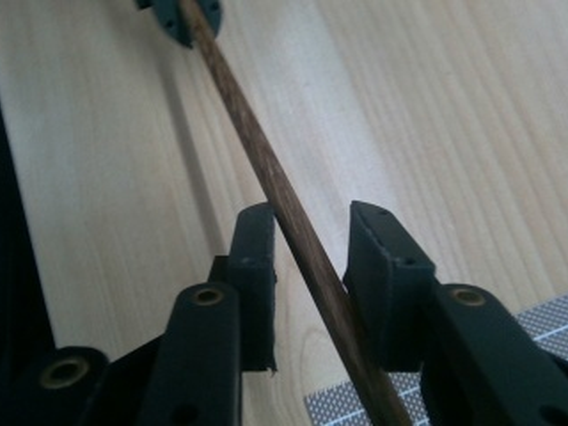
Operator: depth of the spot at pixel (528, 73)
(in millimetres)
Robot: approx. 194 mm
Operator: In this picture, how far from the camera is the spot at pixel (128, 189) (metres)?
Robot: approx. 0.164 m
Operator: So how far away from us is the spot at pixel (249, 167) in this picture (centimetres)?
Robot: approx. 17.1 cm
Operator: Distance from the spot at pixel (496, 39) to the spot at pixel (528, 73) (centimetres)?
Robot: approx. 2.3 cm
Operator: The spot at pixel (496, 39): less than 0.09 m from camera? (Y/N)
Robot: N
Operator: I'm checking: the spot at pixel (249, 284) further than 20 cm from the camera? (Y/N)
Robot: N
